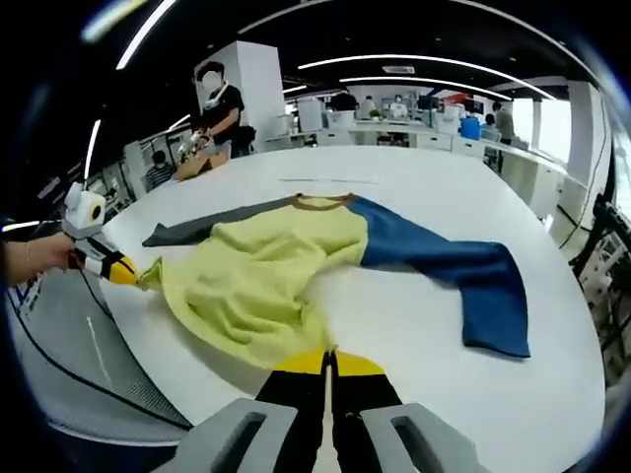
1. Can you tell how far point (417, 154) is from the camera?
~78.7 centimetres.
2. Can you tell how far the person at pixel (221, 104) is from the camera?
~113.9 centimetres.
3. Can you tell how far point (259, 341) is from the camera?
~14.7 centimetres.
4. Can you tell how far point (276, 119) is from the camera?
~229.8 centimetres.
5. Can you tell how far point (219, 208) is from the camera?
~50.7 centimetres.
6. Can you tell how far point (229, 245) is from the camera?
~31.9 centimetres.
